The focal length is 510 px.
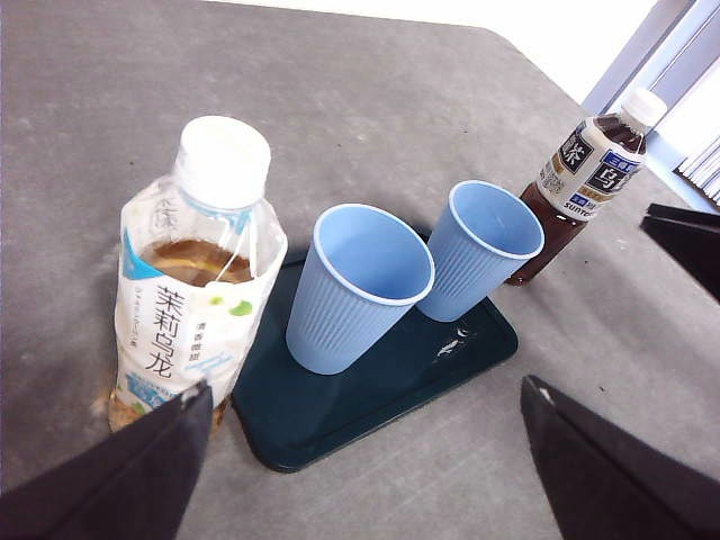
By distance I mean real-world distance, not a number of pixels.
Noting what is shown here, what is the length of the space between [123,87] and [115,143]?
3.37 inches

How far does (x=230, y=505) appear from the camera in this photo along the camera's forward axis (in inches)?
11.86

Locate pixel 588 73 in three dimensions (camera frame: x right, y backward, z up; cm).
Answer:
(62.2, -145.2, 55.8)

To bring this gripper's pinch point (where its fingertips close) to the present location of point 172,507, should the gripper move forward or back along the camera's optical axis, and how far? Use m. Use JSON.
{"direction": "back", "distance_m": 0.021}

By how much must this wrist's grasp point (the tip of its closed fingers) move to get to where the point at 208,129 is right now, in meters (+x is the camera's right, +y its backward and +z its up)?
(-0.056, -0.053, 0.078)

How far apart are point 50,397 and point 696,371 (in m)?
0.610

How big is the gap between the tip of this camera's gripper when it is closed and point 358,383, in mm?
266

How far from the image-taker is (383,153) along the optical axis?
0.604 m

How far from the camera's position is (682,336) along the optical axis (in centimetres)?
59.8

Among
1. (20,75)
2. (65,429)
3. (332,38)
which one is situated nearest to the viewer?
(65,429)

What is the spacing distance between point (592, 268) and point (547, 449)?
0.567 meters

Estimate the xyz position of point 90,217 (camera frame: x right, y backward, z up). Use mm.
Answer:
(-211, -389, 40)

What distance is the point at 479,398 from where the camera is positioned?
1.385 feet

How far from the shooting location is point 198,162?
17.0 cm

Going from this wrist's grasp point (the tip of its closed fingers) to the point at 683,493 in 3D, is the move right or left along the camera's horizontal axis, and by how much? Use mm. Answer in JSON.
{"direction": "right", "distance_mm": 44}

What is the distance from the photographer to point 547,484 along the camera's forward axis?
10.8 cm

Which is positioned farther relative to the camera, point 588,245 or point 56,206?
point 588,245

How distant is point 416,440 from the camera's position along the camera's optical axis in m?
0.375

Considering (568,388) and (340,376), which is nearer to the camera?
(340,376)

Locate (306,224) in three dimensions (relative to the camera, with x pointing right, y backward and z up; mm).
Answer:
(-58, -478, 44)

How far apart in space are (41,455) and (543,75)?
100.4 cm

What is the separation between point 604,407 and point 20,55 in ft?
2.067

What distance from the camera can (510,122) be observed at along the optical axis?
0.796 metres

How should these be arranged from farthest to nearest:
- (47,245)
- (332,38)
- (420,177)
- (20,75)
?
1. (332,38)
2. (420,177)
3. (20,75)
4. (47,245)

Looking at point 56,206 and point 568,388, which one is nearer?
point 56,206

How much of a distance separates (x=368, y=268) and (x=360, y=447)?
0.125 metres

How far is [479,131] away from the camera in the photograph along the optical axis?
73.6cm
